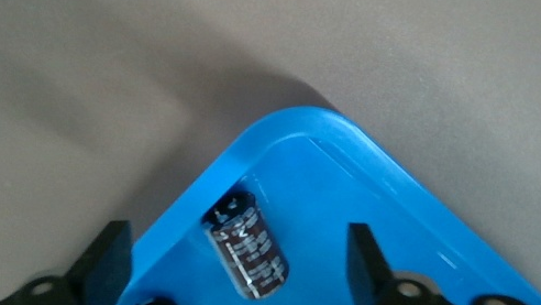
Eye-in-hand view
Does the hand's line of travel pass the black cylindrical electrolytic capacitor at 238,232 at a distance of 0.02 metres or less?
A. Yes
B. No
A
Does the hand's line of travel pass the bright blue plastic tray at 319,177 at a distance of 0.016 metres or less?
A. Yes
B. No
B
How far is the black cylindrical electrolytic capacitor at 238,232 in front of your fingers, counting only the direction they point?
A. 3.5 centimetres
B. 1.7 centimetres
A
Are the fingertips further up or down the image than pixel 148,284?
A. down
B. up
B
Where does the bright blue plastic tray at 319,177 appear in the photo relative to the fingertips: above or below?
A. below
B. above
B
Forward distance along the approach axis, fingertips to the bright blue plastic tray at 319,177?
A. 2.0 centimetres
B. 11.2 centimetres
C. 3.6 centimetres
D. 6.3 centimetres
D
